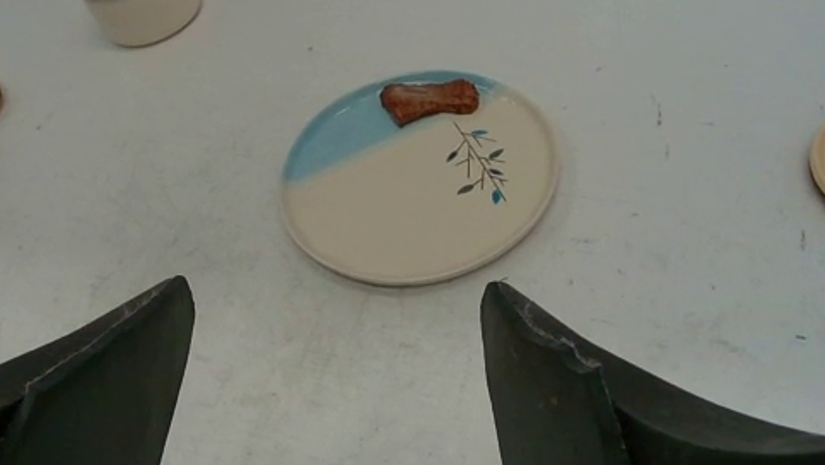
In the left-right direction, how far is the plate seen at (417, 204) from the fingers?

4.4 cm to the right

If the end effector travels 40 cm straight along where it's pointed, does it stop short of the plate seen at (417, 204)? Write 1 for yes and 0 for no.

0

